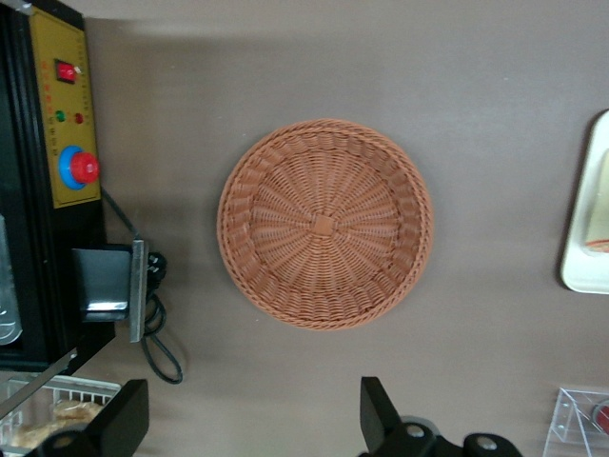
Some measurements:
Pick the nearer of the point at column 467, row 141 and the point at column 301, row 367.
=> The point at column 467, row 141, it seems.
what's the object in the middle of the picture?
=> it's a round wicker basket.
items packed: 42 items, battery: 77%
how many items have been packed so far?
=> 42 items
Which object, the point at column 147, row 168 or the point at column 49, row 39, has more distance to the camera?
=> Looks like the point at column 147, row 168.
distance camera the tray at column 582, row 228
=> 530 millimetres or so.
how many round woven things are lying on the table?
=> there is one round woven thing.
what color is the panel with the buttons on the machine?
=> the panel is yellow.
